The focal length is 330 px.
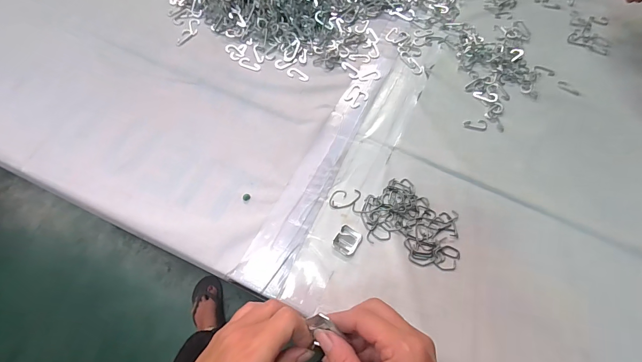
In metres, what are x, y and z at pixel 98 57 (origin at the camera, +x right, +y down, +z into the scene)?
(-0.359, -0.199, 0.537)

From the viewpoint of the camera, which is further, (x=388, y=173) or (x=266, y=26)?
(x=266, y=26)

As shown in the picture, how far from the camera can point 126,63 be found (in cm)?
53.4

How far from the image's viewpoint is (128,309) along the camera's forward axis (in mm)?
1127

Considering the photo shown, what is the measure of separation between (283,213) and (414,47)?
14.94 inches

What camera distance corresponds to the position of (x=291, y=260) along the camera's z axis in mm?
412

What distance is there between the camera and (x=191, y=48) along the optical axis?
1.829 feet

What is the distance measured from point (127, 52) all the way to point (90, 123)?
14.0 centimetres

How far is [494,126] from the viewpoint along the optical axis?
50.7cm

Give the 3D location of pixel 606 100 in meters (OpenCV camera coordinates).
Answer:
(0.474, -0.133, 0.534)

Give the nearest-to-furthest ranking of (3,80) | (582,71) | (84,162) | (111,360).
(84,162) < (3,80) < (582,71) < (111,360)

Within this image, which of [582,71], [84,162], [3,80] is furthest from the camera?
[582,71]

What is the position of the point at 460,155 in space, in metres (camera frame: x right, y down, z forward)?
(0.209, -0.039, 0.489)

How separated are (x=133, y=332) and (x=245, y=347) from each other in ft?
3.64

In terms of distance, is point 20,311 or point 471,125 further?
point 20,311

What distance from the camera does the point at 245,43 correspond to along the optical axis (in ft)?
1.85

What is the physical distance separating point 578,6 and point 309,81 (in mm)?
570

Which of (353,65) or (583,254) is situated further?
(353,65)

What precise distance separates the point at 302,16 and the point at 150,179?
36.1 cm

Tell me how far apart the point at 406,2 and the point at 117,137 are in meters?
0.55

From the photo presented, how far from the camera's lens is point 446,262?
417mm

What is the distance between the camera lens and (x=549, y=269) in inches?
16.26

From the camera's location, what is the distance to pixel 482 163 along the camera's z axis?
1.596 feet
